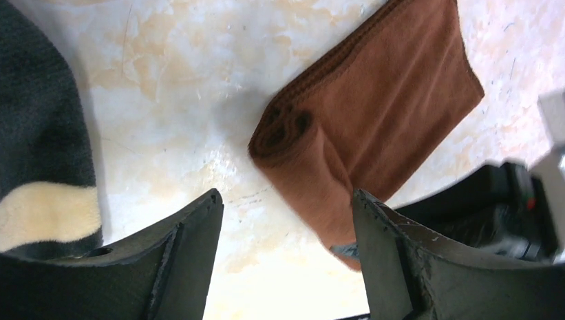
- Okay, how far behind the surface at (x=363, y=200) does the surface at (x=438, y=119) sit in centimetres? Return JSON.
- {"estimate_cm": 16.3}
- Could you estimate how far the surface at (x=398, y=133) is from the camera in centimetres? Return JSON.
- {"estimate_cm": 26.4}
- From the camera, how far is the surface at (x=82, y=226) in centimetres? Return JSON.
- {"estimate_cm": 15.6}
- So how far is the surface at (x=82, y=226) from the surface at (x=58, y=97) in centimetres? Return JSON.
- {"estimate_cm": 6.8}
